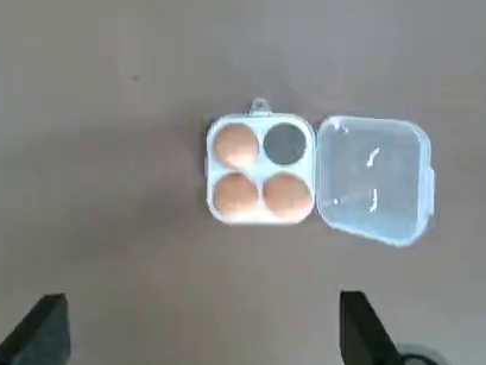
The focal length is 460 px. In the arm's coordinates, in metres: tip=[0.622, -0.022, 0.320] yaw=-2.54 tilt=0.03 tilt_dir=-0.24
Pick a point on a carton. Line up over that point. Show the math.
Carton: pixel (315, 174)
Going straight down, the gripper lands at: (230, 165)
Gap right in the picture ~ 0.079 m
Gap up in the picture ~ -0.011 m
Picture right, in the arm's axes = (cos(yaw), sin(yaw)) = (cos(-2.54), sin(-2.54)) = (-0.824, -0.566)
Picture up, in the arm's axes = (-sin(yaw), cos(yaw)) = (0.566, -0.824)
Move = gap right * picture right + gap up * picture up = 0.079 * (-0.824, -0.566) + (-0.011) * (0.566, -0.824) = (-0.071, -0.036) m
Target = tip + move = (0.622, -0.022) + (-0.071, -0.036) = (0.551, -0.058) m
Length of the move = sqrt((-0.071)**2 + (-0.036)**2) = 0.080 m
Lined up to begin with (within 0.02 m)? 0.080 >= 0.02, so no
